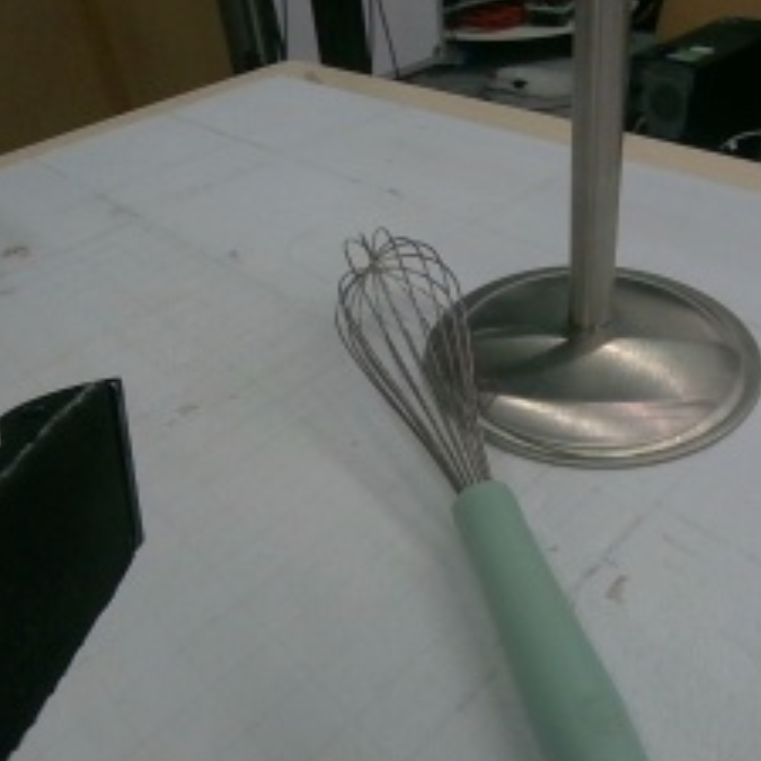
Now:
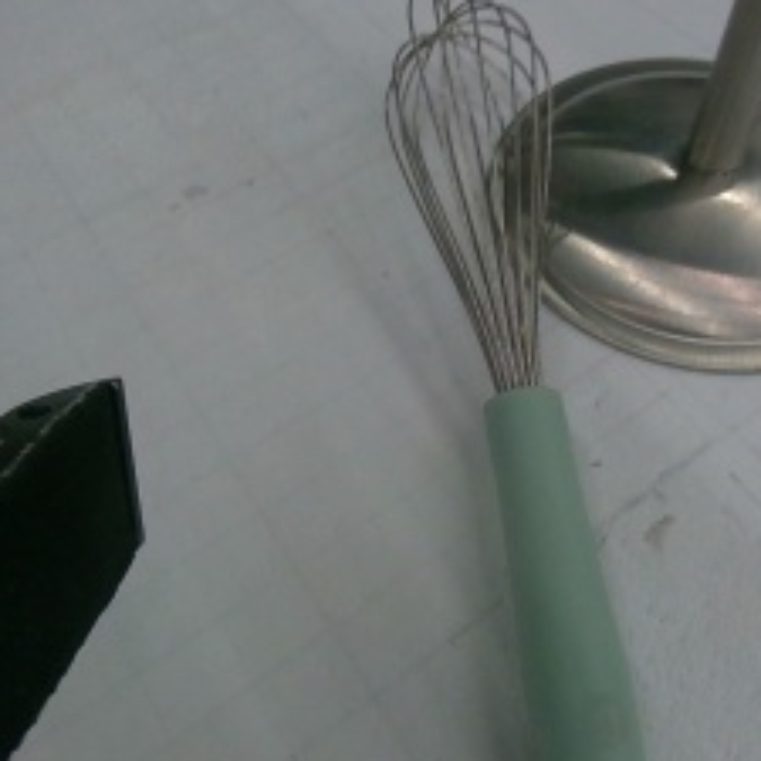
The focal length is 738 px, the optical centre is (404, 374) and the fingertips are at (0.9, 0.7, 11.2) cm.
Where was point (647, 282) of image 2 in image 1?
[562, 415]
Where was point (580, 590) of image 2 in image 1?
[557, 622]
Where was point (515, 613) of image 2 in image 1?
[511, 671]
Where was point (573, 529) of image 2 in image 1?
[541, 578]
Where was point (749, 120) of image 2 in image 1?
[607, 285]
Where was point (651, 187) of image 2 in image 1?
[550, 352]
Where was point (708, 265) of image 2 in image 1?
[607, 397]
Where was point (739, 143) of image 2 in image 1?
[605, 303]
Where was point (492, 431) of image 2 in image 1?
[461, 524]
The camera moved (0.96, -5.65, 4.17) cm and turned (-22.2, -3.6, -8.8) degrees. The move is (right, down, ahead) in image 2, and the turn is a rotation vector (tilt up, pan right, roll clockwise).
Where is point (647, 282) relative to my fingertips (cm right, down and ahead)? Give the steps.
Match in image 1: (562, 415)
Lens distortion: small
With the camera's turn undone = (562, 415) rotated by (22.2, 3.6, 8.8) degrees = (635, 149)
Parallax in y = 149 - 282 = -133 px
Pixels from centre = 149 - 374 = -225 px
Depth = (focal length * move down - pixels from centre * move ahead) / parallax = (738 * (-5.65) - (-225) * 4.17) / (-133) = (-4169.7 - (-938.25)) / (-133) = -3231.45 / (-133) = 24.3 cm
Right of the camera = (x - centre x) * depth / focal length = (647 - 404) * 24.3 / 738 = 8.0 cm
Down from the camera = (y - centre y) * depth / focal length = (282 - 374) * 24.3 / 738 = -3.0 cm
Offset = (right, down, depth) - fingertips = (8.0, -3.0, 24.3) - (0.9, 0.7, 11.2) = (7.1, -3.7, 13.1) cm
Between the fingers? no
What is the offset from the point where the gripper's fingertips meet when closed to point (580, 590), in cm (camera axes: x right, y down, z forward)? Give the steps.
Match in image 1: (557, 622)
Lens distortion: small
With the camera's turn undone = (557, 622) rotated by (22.2, 3.6, 8.8) degrees = (580, 352)
Parallax in y = 352 - 590 = -238 px
Pixels from centre = 352 - 374 = -22 px
Depth = (focal length * move down - pixels from centre * move ahead) / parallax = (738 * (-5.65) - (-22) * 4.17) / (-238) = (-4169.7 - (-91.74)) / (-238) = -4077.96 / (-238) = 17.1 cm
Right of the camera = (x - centre x) * depth / focal length = (580 - 404) * 17.1 / 738 = 4.1 cm
Down from the camera = (y - centre y) * depth / focal length = (590 - 374) * 17.1 / 738 = 5.0 cm
Offset = (right, down, depth) - fingertips = (4.1, 5.0, 17.1) - (0.9, 0.7, 11.2) = (3.2, 4.3, 5.9) cm
Between the fingers? no
